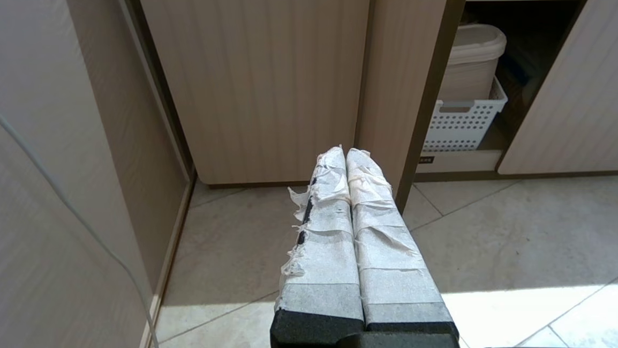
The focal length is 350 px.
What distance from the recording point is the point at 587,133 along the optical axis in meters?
0.89

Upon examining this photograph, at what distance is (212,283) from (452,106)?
72.1 cm

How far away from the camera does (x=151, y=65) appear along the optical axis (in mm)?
739

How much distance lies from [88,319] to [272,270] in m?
0.40

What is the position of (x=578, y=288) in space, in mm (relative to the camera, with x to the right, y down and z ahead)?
(629, 268, 780)

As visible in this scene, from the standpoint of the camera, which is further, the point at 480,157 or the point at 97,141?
the point at 480,157

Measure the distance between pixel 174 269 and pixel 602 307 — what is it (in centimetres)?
98.6

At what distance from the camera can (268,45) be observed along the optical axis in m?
0.70

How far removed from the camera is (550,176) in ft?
3.40

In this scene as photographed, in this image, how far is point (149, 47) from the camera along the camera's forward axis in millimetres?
715

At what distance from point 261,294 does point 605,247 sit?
0.88m

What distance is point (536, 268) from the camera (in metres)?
0.82

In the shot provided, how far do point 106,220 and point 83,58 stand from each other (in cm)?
25.4

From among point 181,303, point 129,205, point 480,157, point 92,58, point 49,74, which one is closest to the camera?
point 49,74

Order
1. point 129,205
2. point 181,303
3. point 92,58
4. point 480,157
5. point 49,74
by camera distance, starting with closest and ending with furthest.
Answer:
point 49,74
point 92,58
point 129,205
point 181,303
point 480,157

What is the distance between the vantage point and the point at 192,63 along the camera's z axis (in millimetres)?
716

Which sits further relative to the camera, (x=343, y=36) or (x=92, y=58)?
(x=343, y=36)

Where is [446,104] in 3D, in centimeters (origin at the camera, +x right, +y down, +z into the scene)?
(33.8, -17.2, 84.9)

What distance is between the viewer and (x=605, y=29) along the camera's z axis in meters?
0.69

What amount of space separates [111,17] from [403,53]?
505 mm

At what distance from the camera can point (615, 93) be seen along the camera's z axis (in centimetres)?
80.6

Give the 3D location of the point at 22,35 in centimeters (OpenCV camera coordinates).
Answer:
(-33.5, -16.2, 41.2)

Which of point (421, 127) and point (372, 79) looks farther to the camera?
point (372, 79)
